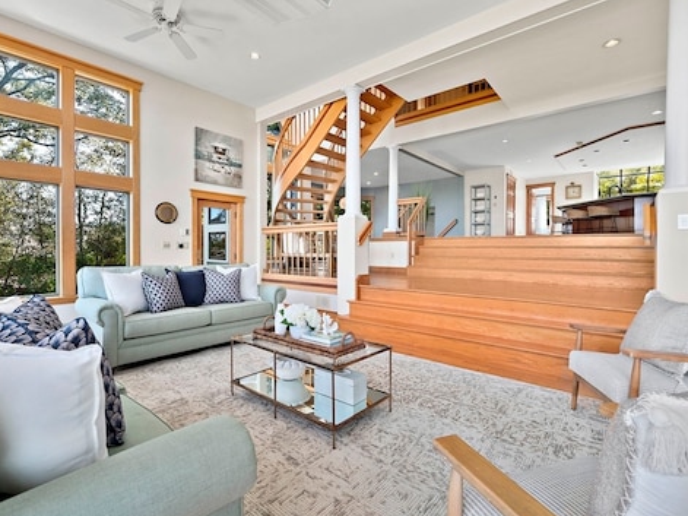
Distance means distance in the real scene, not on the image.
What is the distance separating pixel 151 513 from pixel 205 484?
0.13 m

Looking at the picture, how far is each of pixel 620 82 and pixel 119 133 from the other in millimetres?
6559

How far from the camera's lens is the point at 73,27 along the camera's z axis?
4008mm

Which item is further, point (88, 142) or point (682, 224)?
point (88, 142)

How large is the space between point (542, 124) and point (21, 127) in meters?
7.45

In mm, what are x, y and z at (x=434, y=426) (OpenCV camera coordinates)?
(565, 1052, 2334)

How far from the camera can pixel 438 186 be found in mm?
10916

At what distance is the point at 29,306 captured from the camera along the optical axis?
170 centimetres

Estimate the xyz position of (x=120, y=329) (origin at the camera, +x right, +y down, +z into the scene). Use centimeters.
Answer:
(-196, 63, 321)

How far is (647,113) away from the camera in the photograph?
19.2 ft

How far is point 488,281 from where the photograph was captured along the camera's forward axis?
4.75m

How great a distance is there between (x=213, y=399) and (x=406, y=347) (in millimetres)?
2020

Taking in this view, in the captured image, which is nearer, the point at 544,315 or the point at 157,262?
the point at 544,315

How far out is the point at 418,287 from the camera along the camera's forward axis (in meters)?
4.59

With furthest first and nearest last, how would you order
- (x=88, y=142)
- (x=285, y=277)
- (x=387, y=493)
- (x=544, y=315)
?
1. (x=285, y=277)
2. (x=88, y=142)
3. (x=544, y=315)
4. (x=387, y=493)

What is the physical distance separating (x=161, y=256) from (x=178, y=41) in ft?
9.15

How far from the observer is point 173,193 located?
17.3 feet

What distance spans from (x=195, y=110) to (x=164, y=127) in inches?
22.8

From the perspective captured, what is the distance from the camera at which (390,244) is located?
6628mm

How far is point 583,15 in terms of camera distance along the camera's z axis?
140 inches

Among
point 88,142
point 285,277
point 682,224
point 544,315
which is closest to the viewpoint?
point 682,224

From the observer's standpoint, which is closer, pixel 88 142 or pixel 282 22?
pixel 282 22

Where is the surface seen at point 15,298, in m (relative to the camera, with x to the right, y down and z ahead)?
(-3.26, 0.41, 3.61)
